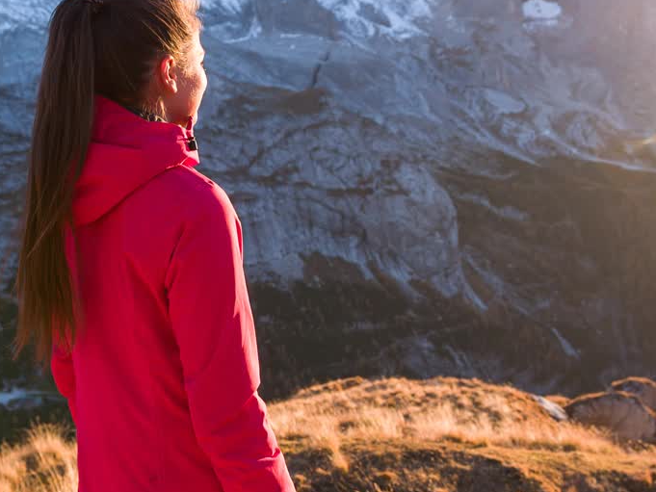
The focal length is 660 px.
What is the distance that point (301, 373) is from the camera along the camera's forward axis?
7579 centimetres

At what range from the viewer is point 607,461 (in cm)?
720

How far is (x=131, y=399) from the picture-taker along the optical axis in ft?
5.96

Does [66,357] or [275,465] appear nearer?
[275,465]

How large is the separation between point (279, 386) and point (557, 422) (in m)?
60.9

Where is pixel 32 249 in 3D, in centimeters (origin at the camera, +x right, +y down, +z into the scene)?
(-86, 1, 193)

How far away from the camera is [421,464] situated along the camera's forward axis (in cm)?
690

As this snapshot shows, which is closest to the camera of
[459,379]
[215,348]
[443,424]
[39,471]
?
[215,348]

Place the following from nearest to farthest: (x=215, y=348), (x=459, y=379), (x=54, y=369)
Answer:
(x=215, y=348) → (x=54, y=369) → (x=459, y=379)

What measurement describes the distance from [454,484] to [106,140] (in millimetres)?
5749

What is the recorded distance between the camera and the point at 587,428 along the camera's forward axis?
1102 centimetres

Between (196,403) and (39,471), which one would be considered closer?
(196,403)

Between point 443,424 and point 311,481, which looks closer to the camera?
point 311,481

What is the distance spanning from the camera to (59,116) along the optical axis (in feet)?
6.03

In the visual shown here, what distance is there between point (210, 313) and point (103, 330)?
42cm

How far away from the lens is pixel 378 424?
9.13 metres

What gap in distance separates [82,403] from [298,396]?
1381 cm

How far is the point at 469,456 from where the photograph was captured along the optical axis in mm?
7051

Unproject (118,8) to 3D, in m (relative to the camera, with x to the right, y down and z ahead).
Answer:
(-0.58, -0.65, 1.83)

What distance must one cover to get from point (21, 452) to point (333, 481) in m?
4.60

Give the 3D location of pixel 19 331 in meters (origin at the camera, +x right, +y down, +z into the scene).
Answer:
(-1.02, 0.28, 2.18)

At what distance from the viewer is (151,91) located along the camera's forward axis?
191 centimetres

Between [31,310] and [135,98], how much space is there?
28.3 inches
